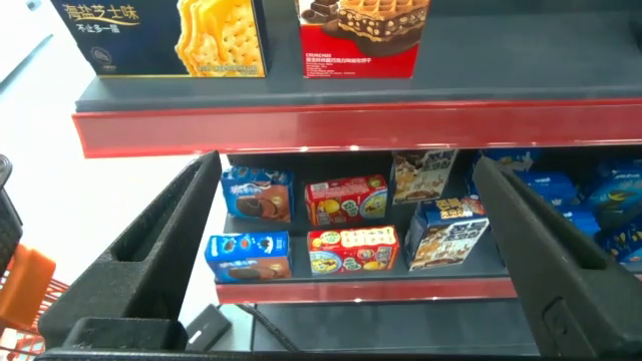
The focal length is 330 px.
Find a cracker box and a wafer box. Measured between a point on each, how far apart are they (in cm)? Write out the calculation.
Cracker box: at (162, 38), depth ≈ 26.7 cm
Wafer box: at (359, 33), depth ≈ 25.5 cm
Difference across the image ≈ 16.0 cm
Depth difference = 26.7 - 25.5 = 1.2 cm
Total distance = √(difference across the image² + depth difference²) = √(16.0² + 1.2²) = 16.0 cm
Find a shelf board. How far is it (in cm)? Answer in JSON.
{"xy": [529, 70], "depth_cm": 29.6}
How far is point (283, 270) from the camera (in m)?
0.567
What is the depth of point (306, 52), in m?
0.271
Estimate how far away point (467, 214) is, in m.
0.486
